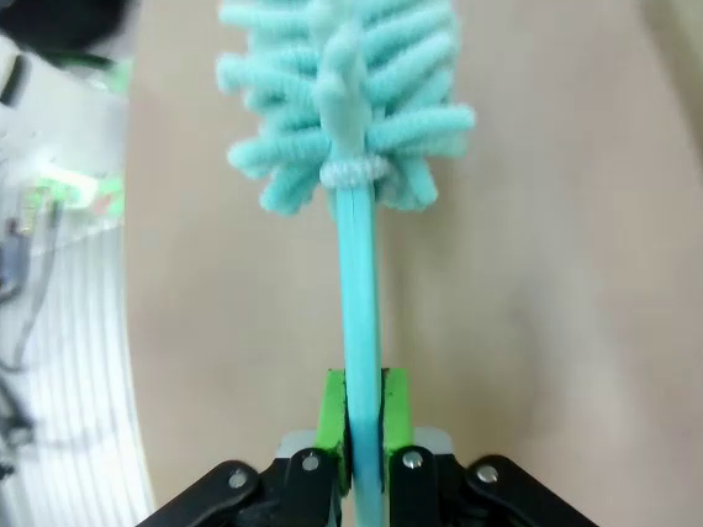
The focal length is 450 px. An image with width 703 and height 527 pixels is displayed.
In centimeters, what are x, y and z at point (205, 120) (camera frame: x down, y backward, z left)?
(-10.8, -31.5, 11.0)

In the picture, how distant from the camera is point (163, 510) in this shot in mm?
79

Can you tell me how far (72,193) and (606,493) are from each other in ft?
1.990

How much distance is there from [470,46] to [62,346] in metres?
0.572

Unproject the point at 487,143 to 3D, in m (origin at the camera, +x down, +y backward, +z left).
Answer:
(-0.074, -0.262, -0.084)

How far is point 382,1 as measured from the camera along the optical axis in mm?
98

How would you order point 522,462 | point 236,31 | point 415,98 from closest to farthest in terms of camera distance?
point 415,98 < point 522,462 < point 236,31

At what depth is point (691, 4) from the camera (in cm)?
23.7

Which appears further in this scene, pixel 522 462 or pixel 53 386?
pixel 53 386

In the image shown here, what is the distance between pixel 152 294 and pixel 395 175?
24.9 cm

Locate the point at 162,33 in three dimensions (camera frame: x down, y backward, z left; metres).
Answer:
(-0.209, -0.344, 0.171)

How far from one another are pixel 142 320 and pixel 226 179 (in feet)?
0.394

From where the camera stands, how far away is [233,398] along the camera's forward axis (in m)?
0.278

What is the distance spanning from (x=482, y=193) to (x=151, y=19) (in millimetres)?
343

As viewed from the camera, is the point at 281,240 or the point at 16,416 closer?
the point at 281,240

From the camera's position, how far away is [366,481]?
0.401 ft

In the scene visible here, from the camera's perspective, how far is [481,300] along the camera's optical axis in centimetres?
25.0

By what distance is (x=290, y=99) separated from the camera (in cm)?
10.6

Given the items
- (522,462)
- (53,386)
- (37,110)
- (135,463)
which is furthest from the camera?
(53,386)

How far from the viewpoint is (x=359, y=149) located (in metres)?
0.107

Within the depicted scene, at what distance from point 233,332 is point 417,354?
12.0 centimetres

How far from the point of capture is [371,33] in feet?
0.327
